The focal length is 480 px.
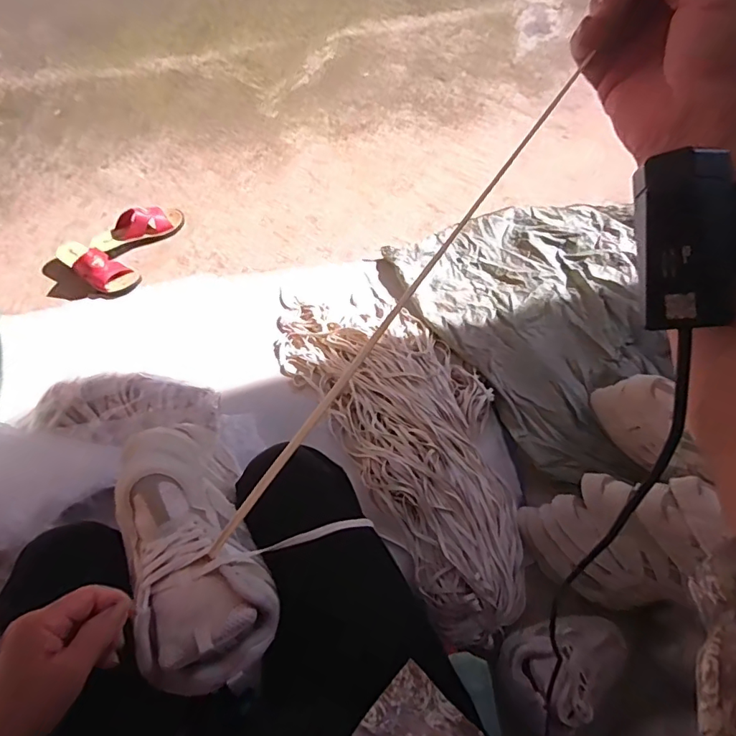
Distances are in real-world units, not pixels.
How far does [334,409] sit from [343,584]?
1.597 feet

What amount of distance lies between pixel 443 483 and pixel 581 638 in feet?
1.025

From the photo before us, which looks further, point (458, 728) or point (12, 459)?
point (12, 459)

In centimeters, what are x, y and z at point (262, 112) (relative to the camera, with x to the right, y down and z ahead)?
(-33.8, -81.5, 154.4)

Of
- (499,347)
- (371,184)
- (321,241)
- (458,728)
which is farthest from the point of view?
(371,184)

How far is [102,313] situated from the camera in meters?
1.132

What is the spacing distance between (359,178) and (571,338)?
761 mm

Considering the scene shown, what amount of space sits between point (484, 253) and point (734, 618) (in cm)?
113.4

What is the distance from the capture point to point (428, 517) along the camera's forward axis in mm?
865

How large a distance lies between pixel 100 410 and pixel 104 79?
1.377m

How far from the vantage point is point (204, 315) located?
1141mm

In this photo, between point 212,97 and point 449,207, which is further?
point 212,97

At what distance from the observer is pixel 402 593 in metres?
0.519

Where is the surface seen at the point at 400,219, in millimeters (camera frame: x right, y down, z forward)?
(90, -408, 1327)

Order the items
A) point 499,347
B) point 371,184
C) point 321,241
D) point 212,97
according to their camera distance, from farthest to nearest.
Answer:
point 212,97 > point 371,184 > point 321,241 > point 499,347

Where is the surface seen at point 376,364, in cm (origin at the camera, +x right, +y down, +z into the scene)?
(1.9, -0.7, 99.0)

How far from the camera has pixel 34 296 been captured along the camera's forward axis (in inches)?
45.39

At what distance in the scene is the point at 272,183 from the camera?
137.5cm

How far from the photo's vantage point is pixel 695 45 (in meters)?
0.216

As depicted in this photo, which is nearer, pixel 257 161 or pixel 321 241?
pixel 321 241

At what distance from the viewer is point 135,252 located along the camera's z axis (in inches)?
47.36

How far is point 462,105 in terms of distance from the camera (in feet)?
5.335

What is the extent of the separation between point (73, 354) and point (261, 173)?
2.324ft
